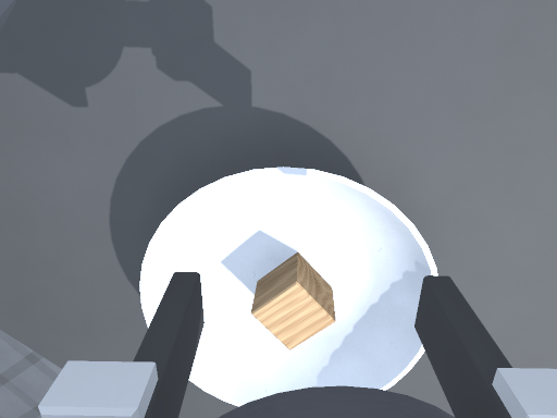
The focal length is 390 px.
1. So is the bowl located at 262,237 further from the camera than 420 mm, would you say? (Y/N)
N
2. Tell me the distance from the camera to the block located at 294,302.
~214 mm
3. Tell me the distance from the viewpoint to pixel 126,333.
~280 mm
4. How far is pixel 317,378 from where the picture was taken?
~250 mm
5. depth from camera for pixel 311,66
~202 mm
